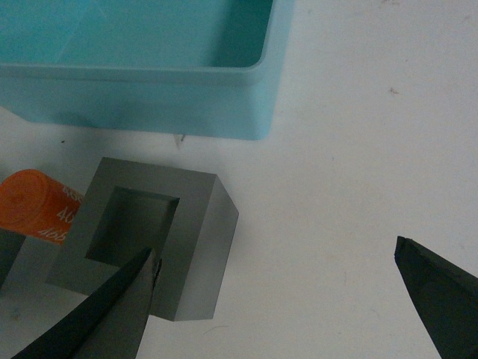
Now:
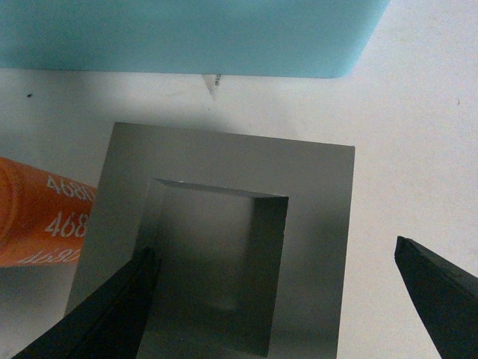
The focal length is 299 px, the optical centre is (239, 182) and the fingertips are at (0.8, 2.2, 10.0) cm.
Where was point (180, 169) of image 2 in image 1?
[130, 182]
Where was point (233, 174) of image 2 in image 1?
[156, 186]
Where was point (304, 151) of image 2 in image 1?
[191, 175]
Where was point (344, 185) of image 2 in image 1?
[206, 193]
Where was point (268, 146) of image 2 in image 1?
[175, 173]
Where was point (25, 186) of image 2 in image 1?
[50, 188]
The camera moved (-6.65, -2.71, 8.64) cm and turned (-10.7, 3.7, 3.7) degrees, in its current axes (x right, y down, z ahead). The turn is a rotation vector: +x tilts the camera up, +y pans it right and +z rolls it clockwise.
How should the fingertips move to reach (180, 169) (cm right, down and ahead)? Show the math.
Same point in image 1: (130, 182)
Lens distortion: small
With the camera's turn undone = (130, 182) rotated by (10.7, -3.7, -3.7) degrees = (104, 133)
Parallax in x = 104 - 180 = -76 px
Pixels from centre = 104 - 239 = -135 px
Depth = (focal length · move right - pixels from centre · move ahead) / parallax = (299 · (-6.65) - (-135) · 8.64) / (-76) = (-1988.35 - (-1166.4)) / (-76) = -821.95 / (-76) = 10.8 cm
Right of the camera = (x - centre x) · depth / focal length = (180 - 239) · 10.8 / 299 = -2.1 cm
Down from the camera = (y - centre y) · depth / focal length = (169 - 182) · 10.8 / 299 = -0.5 cm
Offset = (right, down, depth) - fingertips = (-2.1, -0.5, 10.8) - (0.8, 2.2, 10.0) = (-2.9, -2.7, 0.8) cm
Would closing now pinch that exact spot? no
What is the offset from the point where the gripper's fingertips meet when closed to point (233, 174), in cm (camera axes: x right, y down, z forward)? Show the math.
Same point in image 1: (156, 186)
Lens distortion: small
With the camera's turn undone = (156, 186) rotated by (10.7, -3.7, -3.7) degrees = (132, 135)
Parallax in x = 132 - 233 = -101 px
Pixels from centre = 132 - 239 = -107 px
Depth = (focal length · move right - pixels from centre · move ahead) / parallax = (299 · (-6.65) - (-107) · 8.64) / (-101) = (-1988.35 - (-924.48)) / (-101) = -1063.87 / (-101) = 10.5 cm
Right of the camera = (x - centre x) · depth / focal length = (233 - 239) · 10.5 / 299 = -0.2 cm
Down from the camera = (y - centre y) · depth / focal length = (174 - 182) · 10.5 / 299 = -0.3 cm
Offset = (right, down, depth) - fingertips = (-0.2, -0.3, 10.5) - (0.8, 2.2, 10.0) = (-1.0, -2.5, 0.5) cm
Would closing now pinch that exact spot? no
